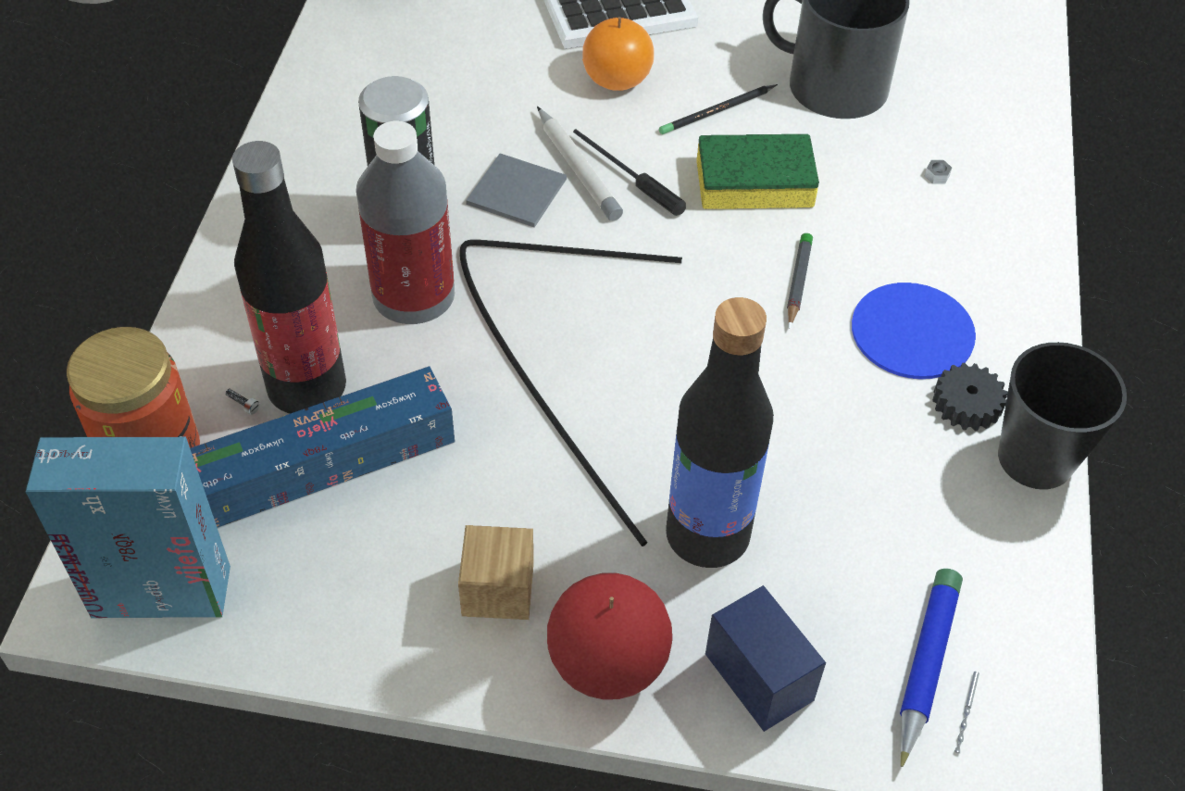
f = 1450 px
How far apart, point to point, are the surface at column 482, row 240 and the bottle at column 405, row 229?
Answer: roughly 5.5 inches
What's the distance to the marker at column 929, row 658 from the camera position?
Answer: roughly 37.2 inches
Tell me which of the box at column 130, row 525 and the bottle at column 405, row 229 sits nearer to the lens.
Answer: the box
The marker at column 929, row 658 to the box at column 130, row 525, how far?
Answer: roughly 20.2 inches
